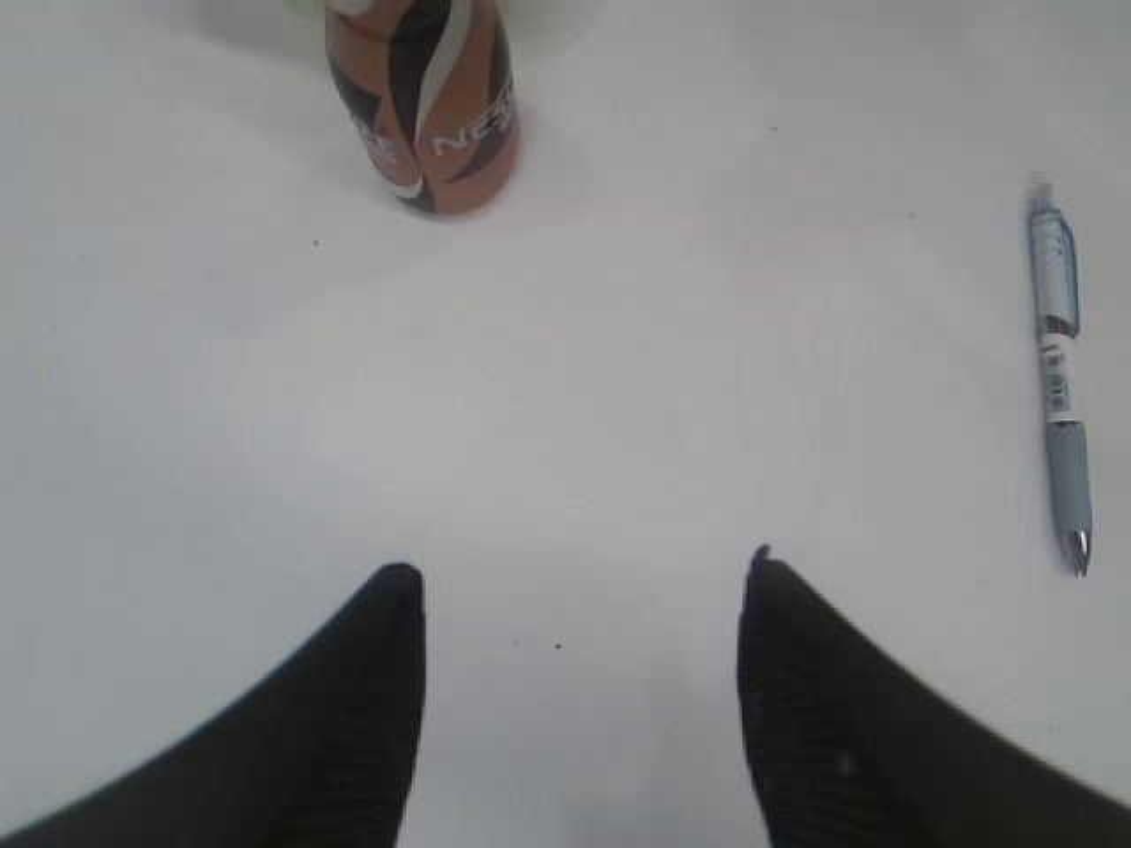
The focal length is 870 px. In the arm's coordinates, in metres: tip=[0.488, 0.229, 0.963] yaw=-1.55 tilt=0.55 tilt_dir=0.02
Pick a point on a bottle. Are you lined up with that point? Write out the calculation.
Bottle: at (417, 66)
Going straight down, the gripper lands at: (572, 582)
Gap right in the image ≈ -0.045 m
Gap up in the image ≈ 0.146 m
Image right, in the arm's axes = (cos(yaw), sin(yaw)) = (cos(-1.55), sin(-1.55)) = (0.021, -1.000)
Image up, in the arm's axes = (-sin(yaw), cos(yaw)) = (1.000, 0.021)
Move = gap right * image right + gap up * image up = -0.045 * (0.021, -1.000) + 0.146 * (1.000, 0.021) = (0.145, 0.048) m
New position = tip + move = (0.488, 0.229) + (0.145, 0.048) = (0.633, 0.277) m
Distance to move = sqrt(0.145^2 + 0.048^2) = 0.153 m
Lined up (within 0.02 m)? 0.153 >= 0.02, so no
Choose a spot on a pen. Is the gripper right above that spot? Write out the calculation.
Pen: at (1050, 234)
Going straight down, the gripper lands at: (572, 582)
Gap right in the image ≈ 0.184 m
Gap up in the image ≈ 0.133 m
Image right, in the arm's axes = (cos(yaw), sin(yaw)) = (cos(-1.55), sin(-1.55)) = (0.021, -1.000)
Image up, in the arm's axes = (-sin(yaw), cos(yaw)) = (1.000, 0.021)
Move = gap right * image right + gap up * image up = 0.184 * (0.021, -1.000) + 0.133 * (1.000, 0.021) = (0.137, -0.181) m
New position = tip + move = (0.488, 0.229) + (0.137, -0.181) = (0.625, 0.048) m
Distance to move = sqrt(0.137^2 + (-0.181)^2) = 0.227 m
Lined up (within 0.02 m)? 0.227 >= 0.02, so no
